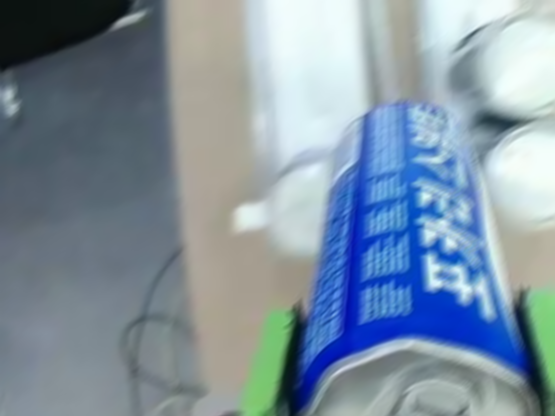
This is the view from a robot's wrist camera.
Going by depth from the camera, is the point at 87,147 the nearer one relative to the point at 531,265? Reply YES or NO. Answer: NO.
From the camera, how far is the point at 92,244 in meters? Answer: Around 1.50 m.
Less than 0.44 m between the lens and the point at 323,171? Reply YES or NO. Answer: YES.
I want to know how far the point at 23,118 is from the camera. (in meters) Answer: Around 1.49 m.
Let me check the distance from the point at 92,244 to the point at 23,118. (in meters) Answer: Around 0.34 m.
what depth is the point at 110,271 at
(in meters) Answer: Around 1.50 m.
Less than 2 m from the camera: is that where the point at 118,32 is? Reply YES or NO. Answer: YES.
